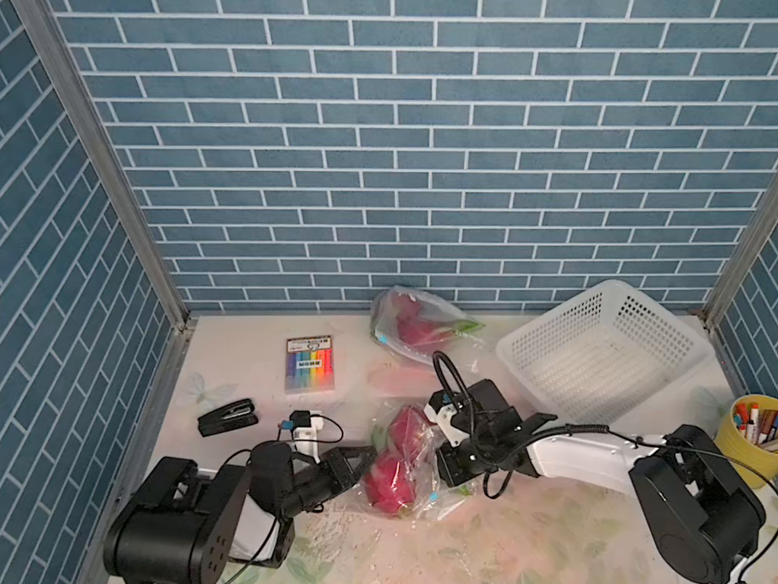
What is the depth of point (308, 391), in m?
1.106
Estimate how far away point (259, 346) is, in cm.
118.8
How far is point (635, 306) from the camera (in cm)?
114.2
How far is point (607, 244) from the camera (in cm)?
113.1
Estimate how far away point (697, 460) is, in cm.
54.8
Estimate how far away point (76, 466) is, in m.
0.906
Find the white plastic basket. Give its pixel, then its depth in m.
(604, 350), 1.171 m
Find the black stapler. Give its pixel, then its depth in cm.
(238, 414), 104.3 cm
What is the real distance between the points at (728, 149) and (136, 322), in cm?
114.7
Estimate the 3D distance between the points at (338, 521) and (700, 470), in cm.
57.5
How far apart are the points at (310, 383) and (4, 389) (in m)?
0.492
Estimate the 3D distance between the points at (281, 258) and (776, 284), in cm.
97.2
